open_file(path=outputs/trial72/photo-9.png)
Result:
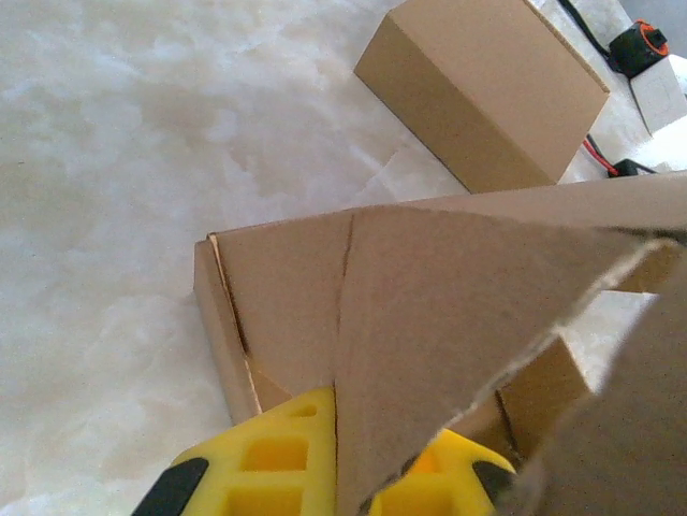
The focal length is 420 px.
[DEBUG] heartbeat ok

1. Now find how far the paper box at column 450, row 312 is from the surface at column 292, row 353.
~6.5 centimeters
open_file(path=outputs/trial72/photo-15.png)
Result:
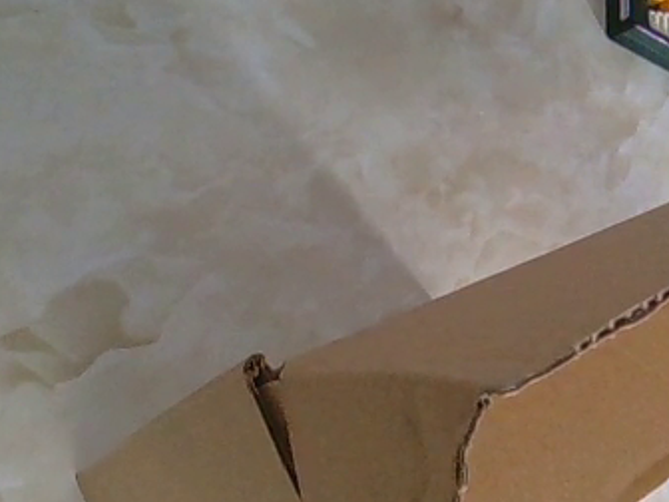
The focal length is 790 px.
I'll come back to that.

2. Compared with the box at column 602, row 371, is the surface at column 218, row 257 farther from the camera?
Yes
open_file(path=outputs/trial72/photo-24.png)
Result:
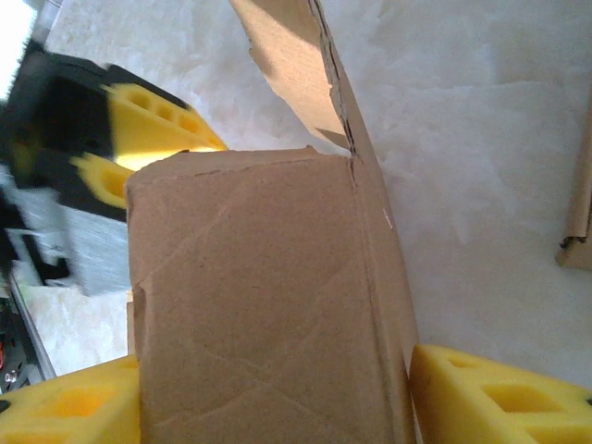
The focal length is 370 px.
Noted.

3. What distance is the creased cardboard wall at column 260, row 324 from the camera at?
~7.2 centimeters
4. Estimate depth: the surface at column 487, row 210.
~19.5 centimeters
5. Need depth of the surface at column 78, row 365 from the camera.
~37.5 centimeters
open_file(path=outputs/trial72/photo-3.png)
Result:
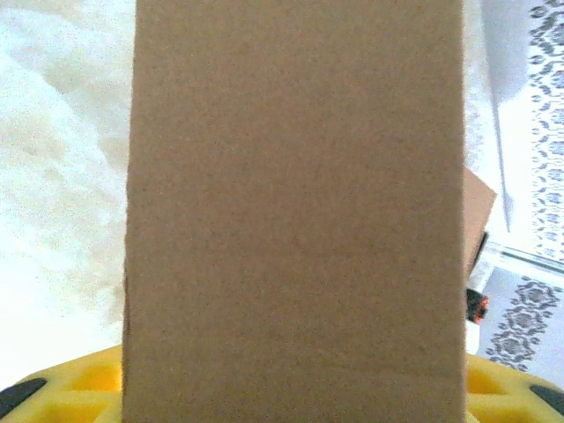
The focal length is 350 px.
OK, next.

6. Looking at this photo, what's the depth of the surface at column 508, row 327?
~69.8 centimeters
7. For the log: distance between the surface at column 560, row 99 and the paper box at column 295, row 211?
~53.7 centimeters
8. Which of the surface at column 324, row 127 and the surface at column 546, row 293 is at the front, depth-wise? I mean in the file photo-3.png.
The surface at column 324, row 127
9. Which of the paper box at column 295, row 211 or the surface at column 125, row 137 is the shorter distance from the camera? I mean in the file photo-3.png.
The paper box at column 295, row 211
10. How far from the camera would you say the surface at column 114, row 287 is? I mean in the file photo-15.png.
~26.3 centimeters
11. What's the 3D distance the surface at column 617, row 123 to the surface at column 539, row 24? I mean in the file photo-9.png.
~17.7 centimeters
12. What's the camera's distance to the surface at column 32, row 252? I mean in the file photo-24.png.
~13.7 centimeters
